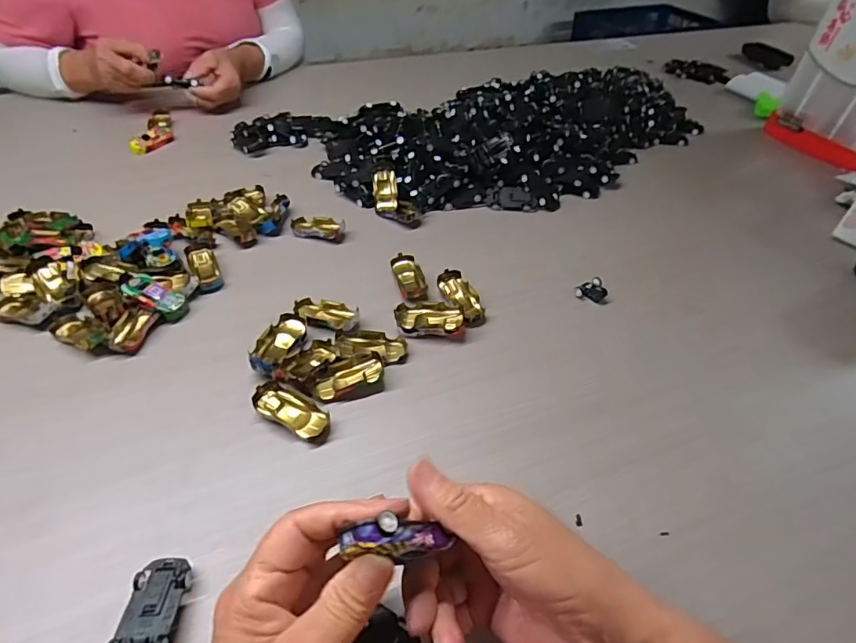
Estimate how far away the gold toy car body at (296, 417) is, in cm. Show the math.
Edge pixels: (255, 389), (329, 432)
Real size ~ 6.9 cm
Size in pixels = sqrt((329 - 255)**2 + (432 - 389)**2) = 86 px
Focal length ~ 510 px
Distance = focal length * real size / size in pixels = 510 * 6.9 / 86 = 40.9 cm
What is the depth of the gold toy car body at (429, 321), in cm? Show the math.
Edge pixels: (394, 318), (464, 322)
Real size ~ 6.6 cm
Size in pixels = sqrt((464 - 394)**2 + (322 - 318)**2) = 70 px
Distance = focal length * real size / size in pixels = 510 * 6.6 / 70 = 48.1 cm
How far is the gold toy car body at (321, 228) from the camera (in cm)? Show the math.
Edge pixels: (290, 223), (345, 233)
Real size ~ 6.5 cm
Size in pixels = sqrt((345 - 290)**2 + (233 - 223)**2) = 56 px
Distance = focal length * real size / size in pixels = 510 * 6.5 / 56 = 59.2 cm
